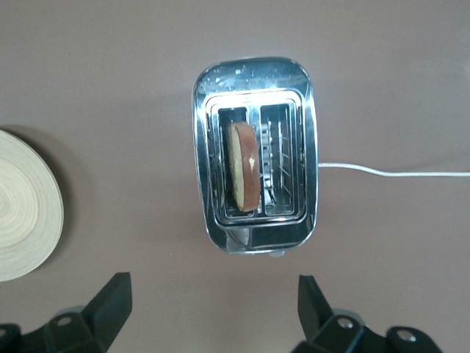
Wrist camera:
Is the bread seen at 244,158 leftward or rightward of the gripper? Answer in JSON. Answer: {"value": "right"}
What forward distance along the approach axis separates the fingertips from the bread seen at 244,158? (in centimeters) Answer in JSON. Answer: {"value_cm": 14.9}
